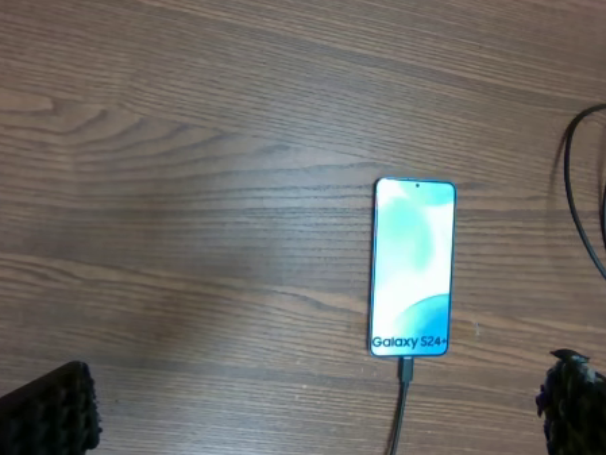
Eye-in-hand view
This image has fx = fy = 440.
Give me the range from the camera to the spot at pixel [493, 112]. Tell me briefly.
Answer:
In this image, the depth of the spot at pixel [493, 112] is roughly 407 millimeters.
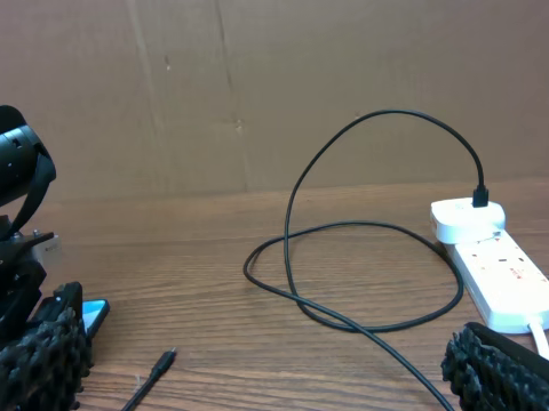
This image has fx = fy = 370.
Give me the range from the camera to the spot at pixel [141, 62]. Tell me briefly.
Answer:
In this image, the depth of the spot at pixel [141, 62] is roughly 594 millimeters.
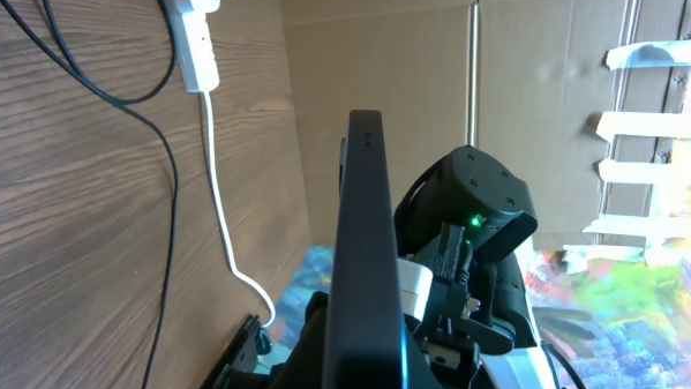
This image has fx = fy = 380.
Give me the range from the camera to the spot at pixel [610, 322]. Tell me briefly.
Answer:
In this image, the depth of the spot at pixel [610, 322] is roughly 1025 millimeters.
